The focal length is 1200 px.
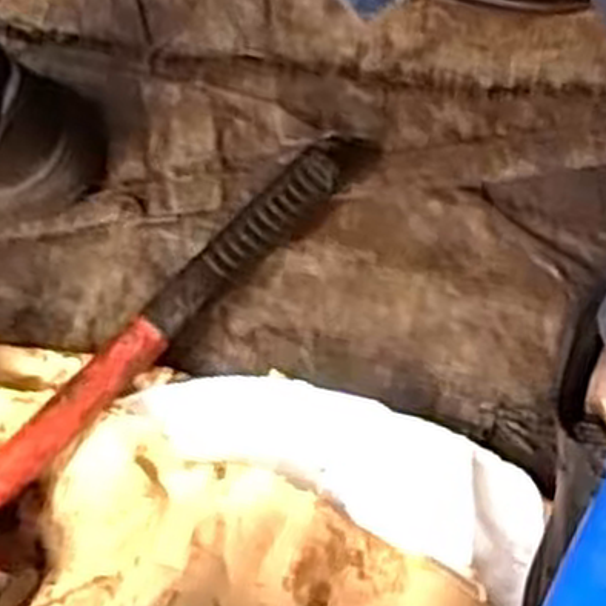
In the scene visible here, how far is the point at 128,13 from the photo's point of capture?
799 mm

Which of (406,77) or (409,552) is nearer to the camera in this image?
(409,552)

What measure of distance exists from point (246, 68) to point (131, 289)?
0.161 meters

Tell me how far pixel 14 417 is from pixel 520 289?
298 millimetres

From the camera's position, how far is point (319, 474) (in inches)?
26.52

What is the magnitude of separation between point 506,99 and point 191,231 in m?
0.213

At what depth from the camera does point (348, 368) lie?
2.311 ft

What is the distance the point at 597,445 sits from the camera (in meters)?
0.563

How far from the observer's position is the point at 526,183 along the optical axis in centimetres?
73.1

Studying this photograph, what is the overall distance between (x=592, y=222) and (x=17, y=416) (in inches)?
13.92

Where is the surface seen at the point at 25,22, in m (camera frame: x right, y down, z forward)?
(-0.176, -0.180, 0.806)

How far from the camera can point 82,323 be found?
73.5 centimetres

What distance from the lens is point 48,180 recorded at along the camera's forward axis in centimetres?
74.5

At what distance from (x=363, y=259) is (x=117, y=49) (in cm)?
21.5

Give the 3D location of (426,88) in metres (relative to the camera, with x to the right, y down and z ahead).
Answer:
(0.079, -0.136, 0.760)

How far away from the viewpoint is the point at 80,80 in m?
0.784

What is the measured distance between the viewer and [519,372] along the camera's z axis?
69.3 cm

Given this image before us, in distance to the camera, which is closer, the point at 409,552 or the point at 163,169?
the point at 409,552

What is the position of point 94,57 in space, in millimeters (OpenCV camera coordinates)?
(-131, -156, 793)

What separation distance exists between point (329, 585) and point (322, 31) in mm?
349

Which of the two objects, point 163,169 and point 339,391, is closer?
point 339,391
